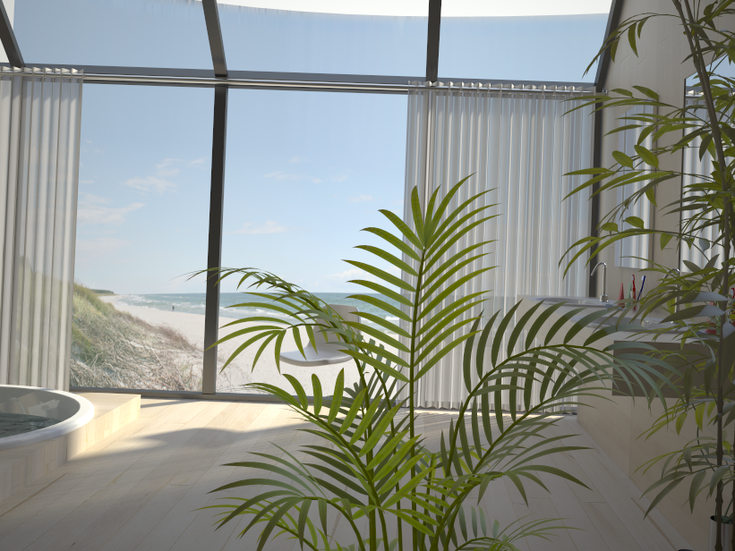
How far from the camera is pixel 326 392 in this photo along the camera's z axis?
15.6 meters

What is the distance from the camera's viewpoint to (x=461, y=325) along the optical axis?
4.54 ft

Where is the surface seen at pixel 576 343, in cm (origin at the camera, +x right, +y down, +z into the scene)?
(82, 26, 308)

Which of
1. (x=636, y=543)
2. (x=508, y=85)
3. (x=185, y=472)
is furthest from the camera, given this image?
(x=508, y=85)

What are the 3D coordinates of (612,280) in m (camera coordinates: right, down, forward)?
(1.45, 0.03, 4.64)

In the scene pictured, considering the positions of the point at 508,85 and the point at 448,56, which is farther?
the point at 448,56

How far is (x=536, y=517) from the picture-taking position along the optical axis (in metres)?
3.15

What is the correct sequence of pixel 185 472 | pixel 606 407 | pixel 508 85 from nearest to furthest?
1. pixel 185 472
2. pixel 606 407
3. pixel 508 85

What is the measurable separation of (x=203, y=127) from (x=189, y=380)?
15.7ft

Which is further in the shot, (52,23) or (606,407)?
(52,23)

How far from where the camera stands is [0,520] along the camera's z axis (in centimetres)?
299

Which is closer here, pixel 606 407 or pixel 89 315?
pixel 606 407

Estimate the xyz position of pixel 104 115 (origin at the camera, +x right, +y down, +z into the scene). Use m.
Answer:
(-4.74, -2.89, 14.38)

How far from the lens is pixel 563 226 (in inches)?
196

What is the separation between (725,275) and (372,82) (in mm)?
4000

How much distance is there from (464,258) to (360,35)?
37.1ft

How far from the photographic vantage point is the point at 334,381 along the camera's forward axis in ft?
51.1

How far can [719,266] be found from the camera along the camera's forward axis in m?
3.01

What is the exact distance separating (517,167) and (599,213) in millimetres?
618

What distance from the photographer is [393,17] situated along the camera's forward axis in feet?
50.0

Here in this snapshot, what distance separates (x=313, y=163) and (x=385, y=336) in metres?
14.3

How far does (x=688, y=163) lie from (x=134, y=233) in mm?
12694

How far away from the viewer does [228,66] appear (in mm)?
15099
